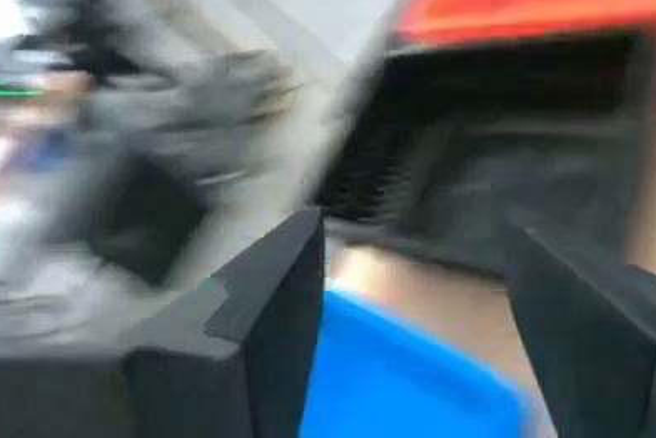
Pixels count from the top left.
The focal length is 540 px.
1. Is advancing the gripper 0.3 metres enough to take its fingertips past the black basket near <521, 111>?
A. No B. Yes
B
2. Is the black basket near <521, 111> positioned on the left of my jaws?
A. No B. Yes
A
